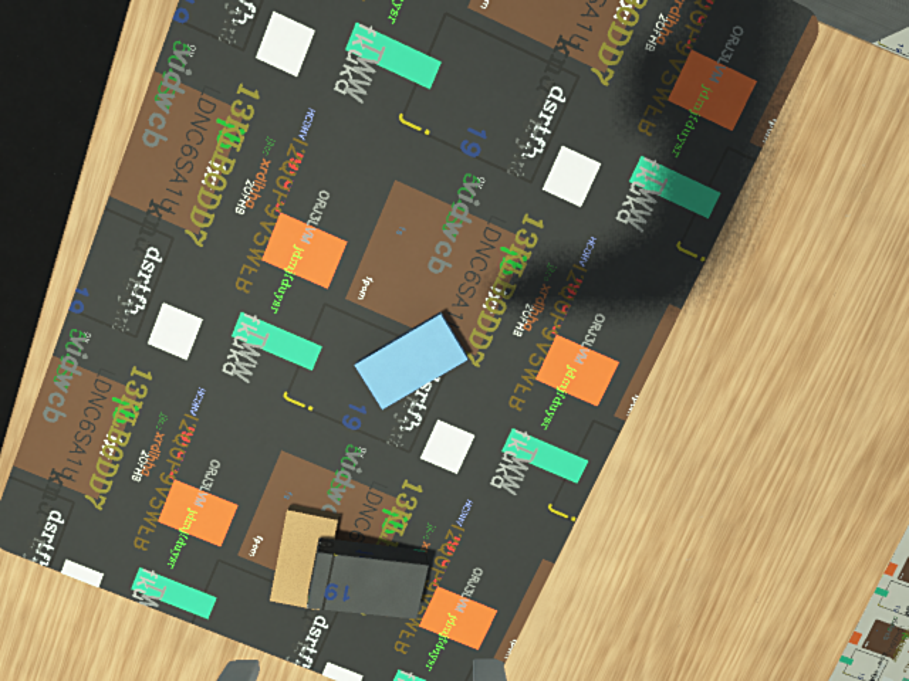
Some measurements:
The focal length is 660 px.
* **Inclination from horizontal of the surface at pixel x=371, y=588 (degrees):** 9°
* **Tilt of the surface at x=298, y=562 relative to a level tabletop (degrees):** 0°
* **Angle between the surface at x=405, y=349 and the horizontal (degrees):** 0°
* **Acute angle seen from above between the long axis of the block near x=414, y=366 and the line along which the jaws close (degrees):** 30°
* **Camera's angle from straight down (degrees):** 9°
